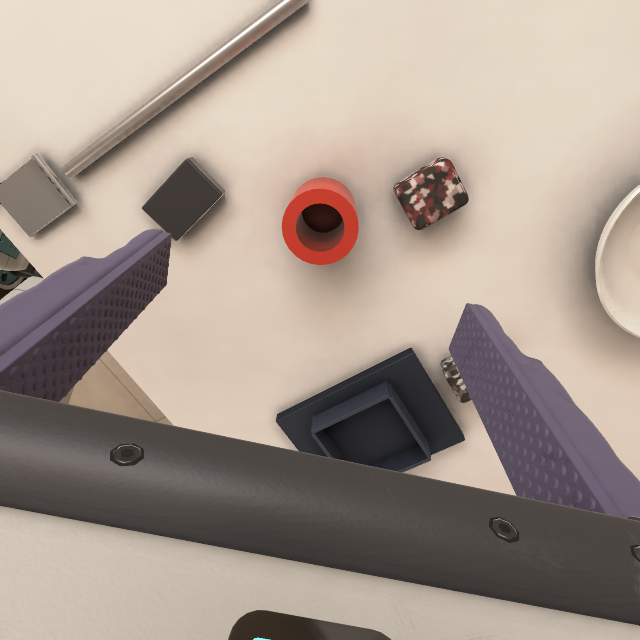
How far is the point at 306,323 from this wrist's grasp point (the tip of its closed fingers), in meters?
0.138

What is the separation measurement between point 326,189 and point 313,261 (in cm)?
4.2

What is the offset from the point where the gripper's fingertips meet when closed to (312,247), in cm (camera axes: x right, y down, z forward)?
(-0.3, -3.1, 7.3)

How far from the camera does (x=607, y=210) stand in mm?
303

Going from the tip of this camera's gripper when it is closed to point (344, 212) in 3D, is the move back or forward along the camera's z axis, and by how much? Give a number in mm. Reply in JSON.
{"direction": "forward", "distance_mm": 58}

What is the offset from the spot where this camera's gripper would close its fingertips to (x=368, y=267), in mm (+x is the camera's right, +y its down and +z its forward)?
(35, -24, 118)

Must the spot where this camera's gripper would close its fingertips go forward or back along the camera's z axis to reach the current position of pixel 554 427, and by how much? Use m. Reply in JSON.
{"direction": "back", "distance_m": 0.080}

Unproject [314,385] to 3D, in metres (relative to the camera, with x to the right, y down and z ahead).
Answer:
(-0.004, 0.051, 0.367)

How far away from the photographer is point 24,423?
70mm

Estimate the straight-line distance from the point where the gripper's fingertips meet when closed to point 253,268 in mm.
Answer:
132

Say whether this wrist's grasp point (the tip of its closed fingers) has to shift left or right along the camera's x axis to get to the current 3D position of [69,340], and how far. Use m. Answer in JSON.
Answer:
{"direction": "left", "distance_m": 0.064}

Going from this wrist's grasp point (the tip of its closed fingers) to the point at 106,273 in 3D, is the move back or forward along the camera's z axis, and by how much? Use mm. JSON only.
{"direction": "back", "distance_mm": 61}

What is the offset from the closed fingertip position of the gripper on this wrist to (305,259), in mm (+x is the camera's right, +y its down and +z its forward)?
(-7, -24, 71)

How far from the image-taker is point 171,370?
367mm

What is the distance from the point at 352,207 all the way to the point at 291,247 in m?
0.042

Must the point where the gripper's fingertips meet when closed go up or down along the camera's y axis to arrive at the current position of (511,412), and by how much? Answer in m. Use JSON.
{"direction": "down", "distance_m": 0.041}

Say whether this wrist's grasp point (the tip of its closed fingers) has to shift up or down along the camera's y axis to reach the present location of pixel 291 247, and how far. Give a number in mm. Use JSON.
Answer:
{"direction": "up", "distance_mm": 31}

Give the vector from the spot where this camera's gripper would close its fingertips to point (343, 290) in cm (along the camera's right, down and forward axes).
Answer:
(1.8, -0.9, 12.6)

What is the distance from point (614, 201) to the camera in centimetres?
30.1

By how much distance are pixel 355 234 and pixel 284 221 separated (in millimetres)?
41
